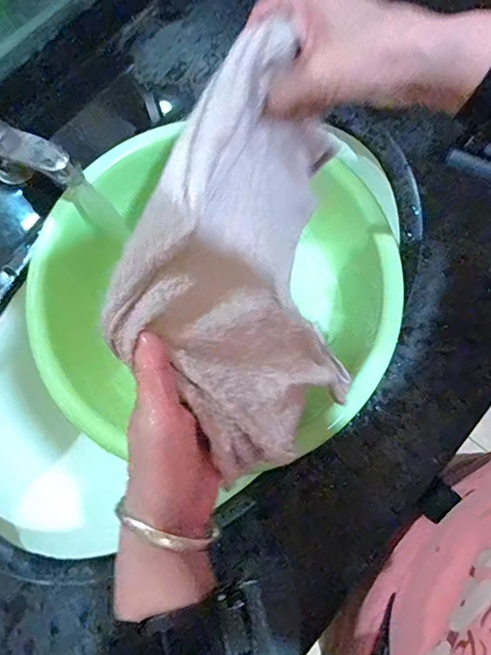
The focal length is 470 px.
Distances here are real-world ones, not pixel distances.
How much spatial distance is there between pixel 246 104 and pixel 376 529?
332 mm

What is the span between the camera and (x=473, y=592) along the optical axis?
0.234 m

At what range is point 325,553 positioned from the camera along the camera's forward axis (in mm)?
371

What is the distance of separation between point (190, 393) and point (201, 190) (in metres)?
0.117

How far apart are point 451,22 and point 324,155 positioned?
118mm

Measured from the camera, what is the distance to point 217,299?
292 millimetres

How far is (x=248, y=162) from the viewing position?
304 mm

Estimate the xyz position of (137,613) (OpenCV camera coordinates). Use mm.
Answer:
(-54, 142, 234)

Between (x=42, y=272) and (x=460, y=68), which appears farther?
(x=42, y=272)

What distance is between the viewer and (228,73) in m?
0.268

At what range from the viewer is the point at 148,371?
0.243m

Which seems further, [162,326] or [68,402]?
[68,402]

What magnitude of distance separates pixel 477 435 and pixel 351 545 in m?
0.891

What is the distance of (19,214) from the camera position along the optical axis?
0.509 m

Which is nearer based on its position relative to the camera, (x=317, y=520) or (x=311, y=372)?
(x=311, y=372)

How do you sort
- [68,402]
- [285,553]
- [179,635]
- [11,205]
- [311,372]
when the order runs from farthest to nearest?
[11,205]
[68,402]
[285,553]
[311,372]
[179,635]

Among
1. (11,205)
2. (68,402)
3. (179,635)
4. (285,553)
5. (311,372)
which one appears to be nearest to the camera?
(179,635)

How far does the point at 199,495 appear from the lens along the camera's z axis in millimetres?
257

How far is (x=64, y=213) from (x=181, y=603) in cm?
36.4

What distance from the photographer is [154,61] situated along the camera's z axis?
20.03 inches

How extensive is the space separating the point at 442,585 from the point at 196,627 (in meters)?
0.140

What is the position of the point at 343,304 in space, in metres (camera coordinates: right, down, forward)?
(0.107, -0.025, 0.512)

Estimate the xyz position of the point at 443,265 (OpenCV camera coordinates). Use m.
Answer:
(0.186, -0.059, 0.442)
